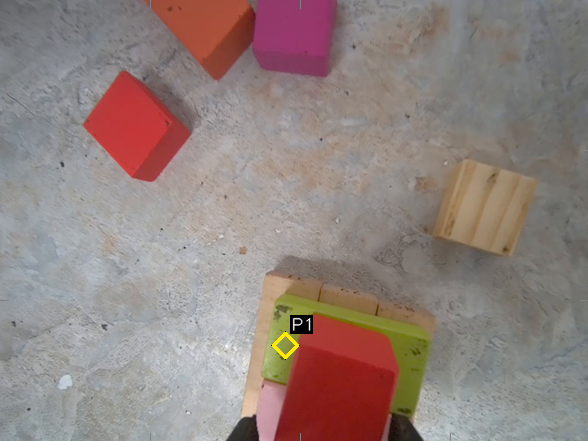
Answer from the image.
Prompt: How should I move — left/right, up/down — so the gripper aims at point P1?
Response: left by 1.3 cm / up by 1.0 cm

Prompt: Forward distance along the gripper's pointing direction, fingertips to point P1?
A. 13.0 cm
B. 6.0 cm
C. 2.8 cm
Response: C. 2.8 cm

